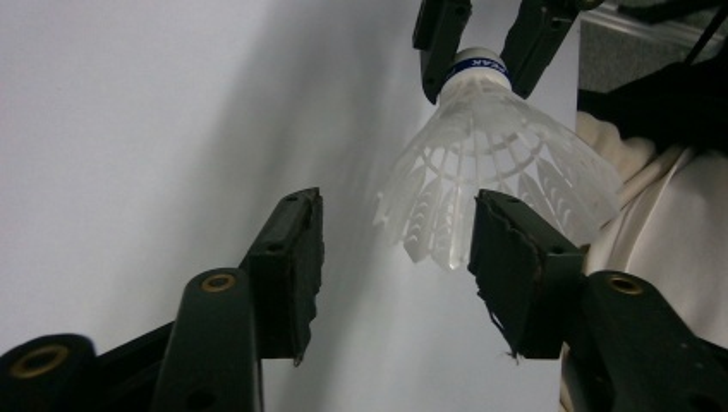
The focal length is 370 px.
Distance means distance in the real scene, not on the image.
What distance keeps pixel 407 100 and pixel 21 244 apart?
0.755ft

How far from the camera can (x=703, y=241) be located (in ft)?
0.773

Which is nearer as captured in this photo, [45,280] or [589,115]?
[45,280]

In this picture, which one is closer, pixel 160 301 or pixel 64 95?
pixel 160 301

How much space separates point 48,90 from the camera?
8.69 inches

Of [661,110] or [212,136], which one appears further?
[661,110]

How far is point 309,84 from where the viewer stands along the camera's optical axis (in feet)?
0.783

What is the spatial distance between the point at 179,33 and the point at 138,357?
0.240 meters

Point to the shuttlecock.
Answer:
[490, 162]

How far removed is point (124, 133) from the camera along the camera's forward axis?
217 millimetres

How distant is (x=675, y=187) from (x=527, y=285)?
0.279 meters

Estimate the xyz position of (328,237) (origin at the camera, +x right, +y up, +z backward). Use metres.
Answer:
(-0.020, -0.017, -0.208)

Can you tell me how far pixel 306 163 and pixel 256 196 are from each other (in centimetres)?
3.5

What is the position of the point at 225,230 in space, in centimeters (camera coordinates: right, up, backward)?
(-7.6, -1.3, -20.4)

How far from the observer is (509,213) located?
8.5 cm

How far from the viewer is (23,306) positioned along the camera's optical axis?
18.3cm

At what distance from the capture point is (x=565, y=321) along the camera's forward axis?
0.239 feet

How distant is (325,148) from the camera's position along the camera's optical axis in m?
0.226
